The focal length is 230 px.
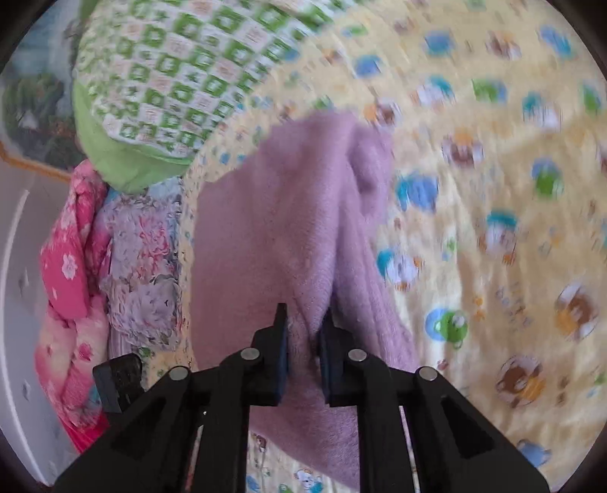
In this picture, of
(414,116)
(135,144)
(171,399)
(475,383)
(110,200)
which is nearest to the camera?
(171,399)

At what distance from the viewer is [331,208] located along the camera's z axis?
0.366 feet

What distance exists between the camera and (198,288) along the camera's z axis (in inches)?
8.98

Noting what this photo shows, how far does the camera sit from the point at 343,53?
0.603ft

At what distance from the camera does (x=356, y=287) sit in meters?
0.104

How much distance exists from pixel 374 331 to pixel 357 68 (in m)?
0.230

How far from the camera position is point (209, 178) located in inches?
15.69

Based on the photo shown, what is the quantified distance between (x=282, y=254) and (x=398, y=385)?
3.14 inches

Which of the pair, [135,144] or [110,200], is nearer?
[135,144]

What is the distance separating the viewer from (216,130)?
395mm

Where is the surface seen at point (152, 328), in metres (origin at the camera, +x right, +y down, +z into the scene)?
(-0.380, 0.201, 0.487)

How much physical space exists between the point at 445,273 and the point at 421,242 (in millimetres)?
27

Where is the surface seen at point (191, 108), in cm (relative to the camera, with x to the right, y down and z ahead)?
(-20.3, -26.3, 34.1)

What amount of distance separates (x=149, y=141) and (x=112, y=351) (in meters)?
0.569

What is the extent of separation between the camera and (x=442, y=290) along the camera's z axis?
12.8cm

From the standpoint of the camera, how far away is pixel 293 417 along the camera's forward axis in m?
0.099

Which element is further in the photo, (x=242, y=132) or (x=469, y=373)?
(x=242, y=132)

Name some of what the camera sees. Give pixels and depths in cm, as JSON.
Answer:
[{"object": "quilt", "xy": [493, 227], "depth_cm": 10.6}]
